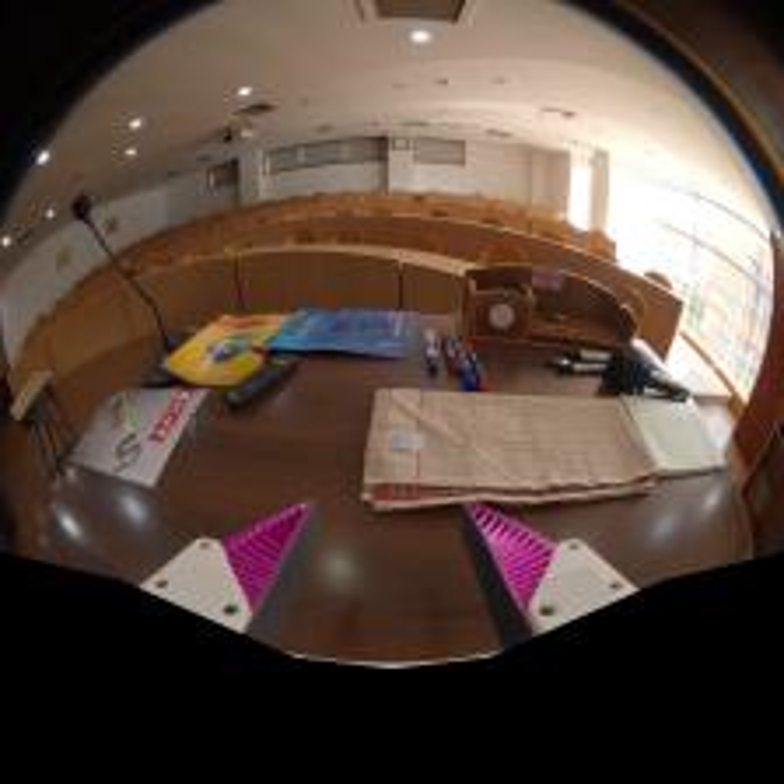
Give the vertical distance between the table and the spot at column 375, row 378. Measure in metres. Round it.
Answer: About 0.00 meters
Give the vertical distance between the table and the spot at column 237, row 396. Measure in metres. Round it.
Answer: About 0.02 meters
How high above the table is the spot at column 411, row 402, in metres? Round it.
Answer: About 0.02 meters
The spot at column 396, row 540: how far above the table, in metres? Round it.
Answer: About 0.00 meters
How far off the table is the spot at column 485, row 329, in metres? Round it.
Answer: About 0.03 meters
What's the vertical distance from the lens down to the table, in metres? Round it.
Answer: About 0.27 meters
